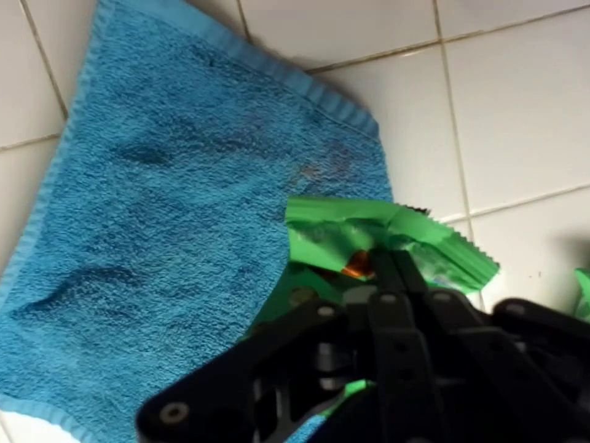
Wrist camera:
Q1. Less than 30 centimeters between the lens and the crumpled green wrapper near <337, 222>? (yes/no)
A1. yes

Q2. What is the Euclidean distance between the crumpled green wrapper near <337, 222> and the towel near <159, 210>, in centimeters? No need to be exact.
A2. I'd say 13 centimeters.

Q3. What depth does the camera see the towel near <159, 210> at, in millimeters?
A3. Around 265 millimeters.

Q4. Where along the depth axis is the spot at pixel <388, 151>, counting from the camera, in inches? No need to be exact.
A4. Its depth is about 11 inches.

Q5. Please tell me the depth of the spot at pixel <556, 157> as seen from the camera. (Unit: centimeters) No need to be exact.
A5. 29 centimeters or so.

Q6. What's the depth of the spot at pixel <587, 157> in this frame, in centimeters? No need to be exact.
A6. 29 centimeters, roughly.

